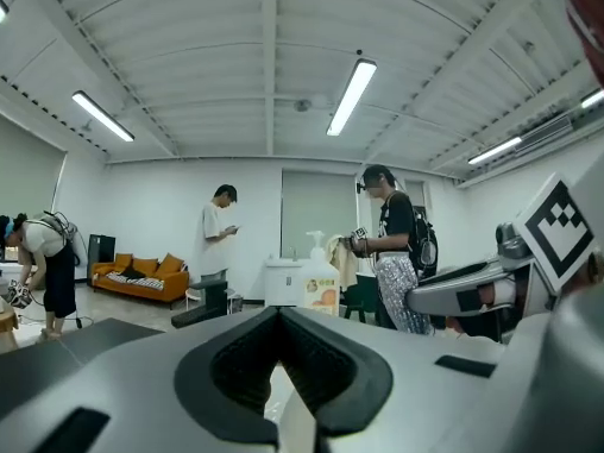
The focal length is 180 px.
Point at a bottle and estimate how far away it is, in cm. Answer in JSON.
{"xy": [320, 278], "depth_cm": 37.8}
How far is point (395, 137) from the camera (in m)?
2.399
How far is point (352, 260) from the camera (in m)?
1.167
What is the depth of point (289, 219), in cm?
331.8
